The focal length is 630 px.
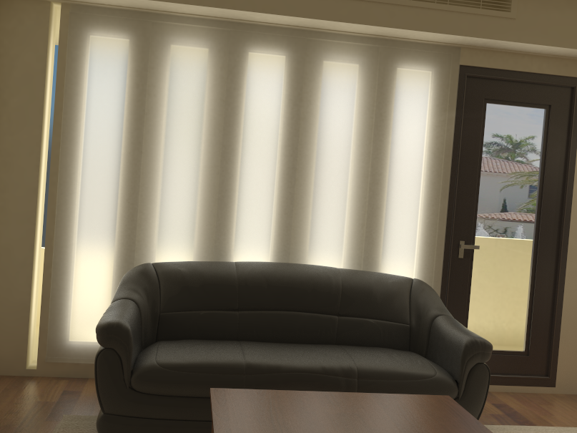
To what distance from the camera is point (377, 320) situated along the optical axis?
14.1ft

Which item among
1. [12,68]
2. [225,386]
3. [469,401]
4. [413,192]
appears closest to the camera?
[225,386]

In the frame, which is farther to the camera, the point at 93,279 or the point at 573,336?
the point at 573,336

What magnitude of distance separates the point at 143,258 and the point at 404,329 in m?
1.87

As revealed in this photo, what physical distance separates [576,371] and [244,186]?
3.00m

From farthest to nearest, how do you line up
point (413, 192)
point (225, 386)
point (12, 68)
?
point (413, 192) → point (12, 68) → point (225, 386)

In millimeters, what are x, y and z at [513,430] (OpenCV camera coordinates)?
(1447, 1377, 4142)

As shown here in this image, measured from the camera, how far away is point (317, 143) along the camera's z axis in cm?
461

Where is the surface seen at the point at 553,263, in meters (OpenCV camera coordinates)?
(2.06, 0.36, 4.99)

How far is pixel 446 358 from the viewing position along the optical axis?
397 centimetres

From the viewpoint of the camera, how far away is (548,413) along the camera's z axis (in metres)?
4.55

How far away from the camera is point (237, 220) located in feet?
14.9

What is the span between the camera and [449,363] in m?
3.92

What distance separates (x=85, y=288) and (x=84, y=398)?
0.76 m

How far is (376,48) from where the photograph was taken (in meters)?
4.64

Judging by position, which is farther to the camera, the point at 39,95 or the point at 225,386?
the point at 39,95

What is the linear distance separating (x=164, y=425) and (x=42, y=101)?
2.33 meters

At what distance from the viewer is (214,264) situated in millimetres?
4279

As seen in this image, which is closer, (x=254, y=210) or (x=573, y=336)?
(x=254, y=210)

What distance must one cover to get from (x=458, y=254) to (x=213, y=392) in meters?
2.58

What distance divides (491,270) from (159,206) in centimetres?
258

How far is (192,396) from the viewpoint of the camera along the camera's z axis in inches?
140

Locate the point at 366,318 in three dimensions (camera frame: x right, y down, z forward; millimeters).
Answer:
(524, 688, 4297)
